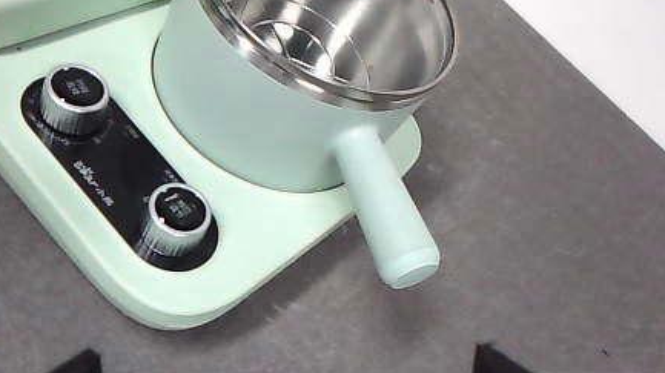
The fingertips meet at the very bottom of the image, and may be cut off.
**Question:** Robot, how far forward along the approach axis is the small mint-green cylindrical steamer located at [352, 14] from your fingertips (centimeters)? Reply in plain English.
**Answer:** Along where the gripper points, the separation between its tips and the small mint-green cylindrical steamer located at [352, 14] is 31.3 centimeters.

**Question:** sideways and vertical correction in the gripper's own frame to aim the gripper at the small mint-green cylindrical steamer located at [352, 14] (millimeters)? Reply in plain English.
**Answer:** The in-plane displacement from the gripper axis to the small mint-green cylindrical steamer located at [352, 14] amounts to 38 millimeters right and 29 millimeters up.

